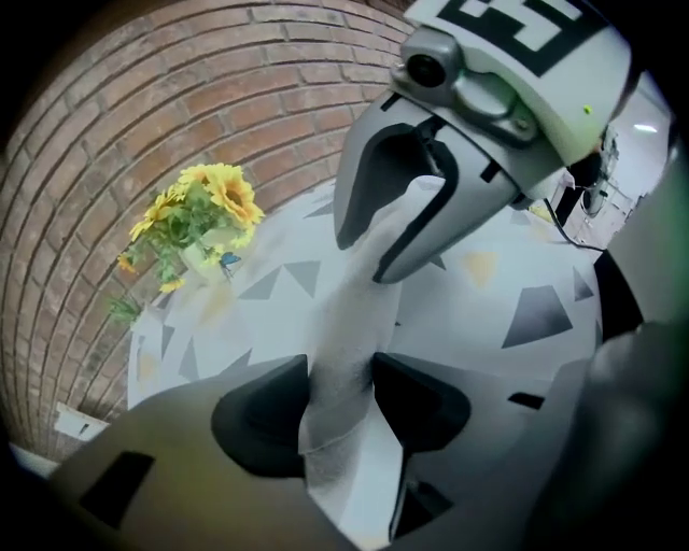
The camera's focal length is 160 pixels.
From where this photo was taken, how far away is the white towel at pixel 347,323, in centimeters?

Approximately 10.6 centimeters.

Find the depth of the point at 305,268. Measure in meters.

I'd say 0.213 meters.

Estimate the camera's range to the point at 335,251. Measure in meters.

Roughly 0.222 meters from the viewpoint.

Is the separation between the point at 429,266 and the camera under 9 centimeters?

No

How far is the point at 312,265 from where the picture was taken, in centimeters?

Close to 21.3 centimeters.

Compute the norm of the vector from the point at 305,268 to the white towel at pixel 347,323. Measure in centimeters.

Roughly 12.6 centimeters in a straight line.

